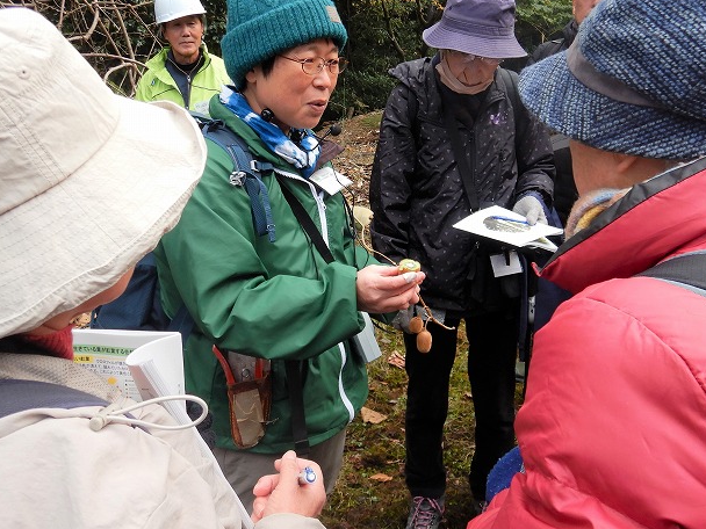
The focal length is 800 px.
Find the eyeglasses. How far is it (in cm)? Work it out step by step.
Position in the image: (319, 64)
Endpoints: (280, 56), (346, 66)
Span in pixels = √((346 − 280)² + (66 − 56)²) = 67 px
Real span ≈ 13.1 cm
Distance = focal length × real span ÷ span in pixels = 800 × 13.1 ÷ 67 = 156.4 cm
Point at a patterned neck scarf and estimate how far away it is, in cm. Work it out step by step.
Position in the image: (275, 135)
Endpoints: (220, 93), (315, 165)
Span in pixels = √((315 − 220)² + (165 − 93)²) = 119 px
Real span ≈ 22.7 cm
Distance = focal length × real span ÷ span in pixels = 800 × 22.7 ÷ 119 = 152.6 cm
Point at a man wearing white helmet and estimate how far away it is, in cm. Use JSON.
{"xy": [181, 53], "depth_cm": 351.9}
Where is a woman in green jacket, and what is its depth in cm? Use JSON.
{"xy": [287, 259], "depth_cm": 147.1}
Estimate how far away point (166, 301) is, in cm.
150.0
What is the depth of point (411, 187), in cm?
206.5
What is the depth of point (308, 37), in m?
1.520
